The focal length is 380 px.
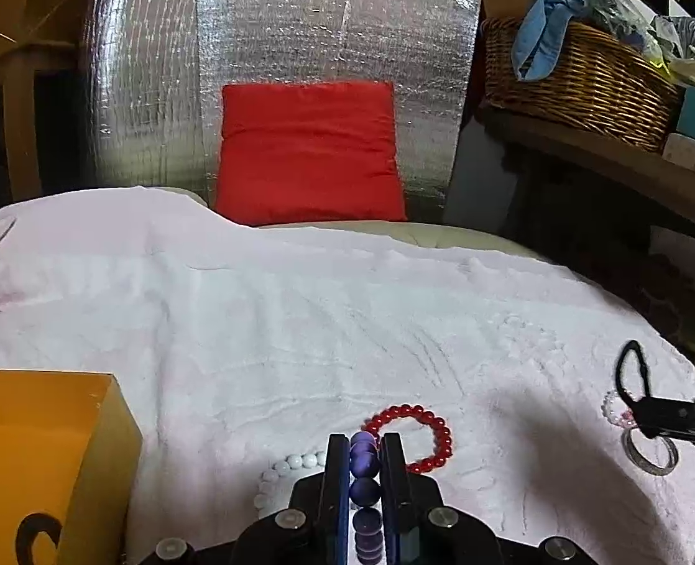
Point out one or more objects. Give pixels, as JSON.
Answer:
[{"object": "purple bead bracelet", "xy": [363, 489]}, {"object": "black ring", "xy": [38, 548]}]

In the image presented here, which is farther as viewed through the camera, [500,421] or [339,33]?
[339,33]

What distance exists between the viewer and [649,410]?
169 mm

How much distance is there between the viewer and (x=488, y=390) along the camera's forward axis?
0.300 m

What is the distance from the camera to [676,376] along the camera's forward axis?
13.51 inches

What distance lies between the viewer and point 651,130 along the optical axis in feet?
1.730

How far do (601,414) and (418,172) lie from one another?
2.753ft

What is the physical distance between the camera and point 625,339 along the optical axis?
1.327 ft

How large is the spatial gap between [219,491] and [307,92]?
85.5 centimetres

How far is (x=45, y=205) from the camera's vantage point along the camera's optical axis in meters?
0.513

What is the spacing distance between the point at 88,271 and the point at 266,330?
1.020 feet

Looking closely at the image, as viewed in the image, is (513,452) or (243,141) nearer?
(513,452)

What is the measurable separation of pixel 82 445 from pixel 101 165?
3.005 ft

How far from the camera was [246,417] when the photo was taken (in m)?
0.253

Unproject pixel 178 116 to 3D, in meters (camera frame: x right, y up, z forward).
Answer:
(-0.425, 0.439, 0.843)

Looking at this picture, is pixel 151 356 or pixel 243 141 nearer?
pixel 151 356

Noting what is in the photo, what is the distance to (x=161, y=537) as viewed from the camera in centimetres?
16.3

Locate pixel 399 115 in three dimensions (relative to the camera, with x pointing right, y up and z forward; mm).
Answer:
(130, 441, 924)
